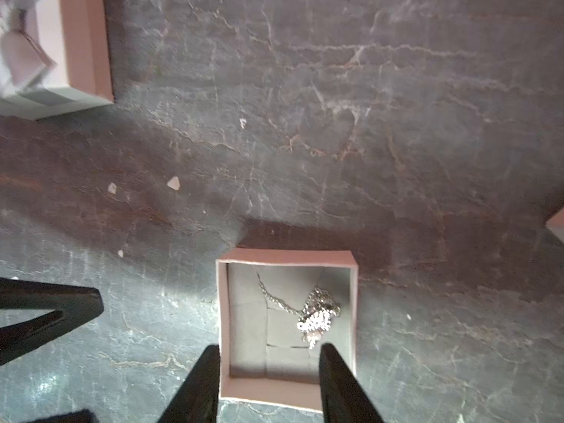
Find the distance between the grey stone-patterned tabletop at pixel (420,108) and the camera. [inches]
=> 5.9
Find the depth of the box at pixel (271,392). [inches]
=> 5.8
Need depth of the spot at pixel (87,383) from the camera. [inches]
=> 7.4
